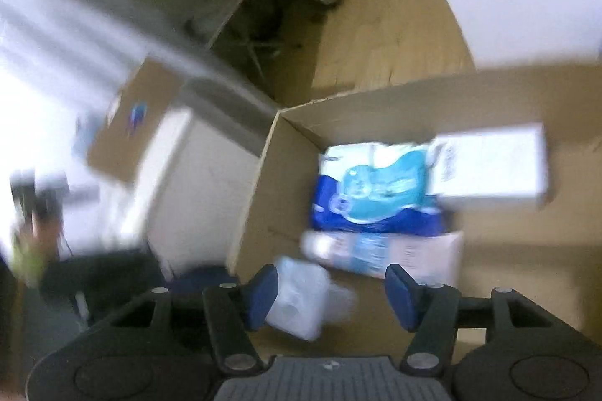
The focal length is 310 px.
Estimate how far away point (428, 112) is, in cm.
24.3
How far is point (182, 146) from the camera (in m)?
0.552
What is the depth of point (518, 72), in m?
0.170
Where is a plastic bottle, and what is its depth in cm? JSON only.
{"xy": [430, 261], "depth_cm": 24.9}
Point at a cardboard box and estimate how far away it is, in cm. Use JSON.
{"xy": [581, 255], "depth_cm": 18.5}
